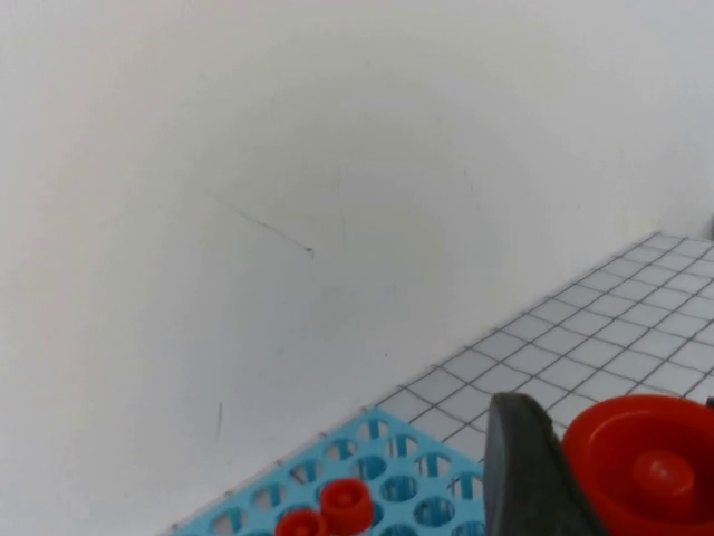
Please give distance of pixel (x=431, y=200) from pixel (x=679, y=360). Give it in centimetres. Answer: roughly 28.2 cm
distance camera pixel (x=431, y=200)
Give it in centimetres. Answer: roughly 63.6 cm
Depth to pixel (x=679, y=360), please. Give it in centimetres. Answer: roughly 65.1 cm
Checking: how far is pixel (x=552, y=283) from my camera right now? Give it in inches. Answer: roughly 31.5 in
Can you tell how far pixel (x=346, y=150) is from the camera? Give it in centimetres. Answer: roughly 55.8 cm
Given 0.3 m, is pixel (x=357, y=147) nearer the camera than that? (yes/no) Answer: no
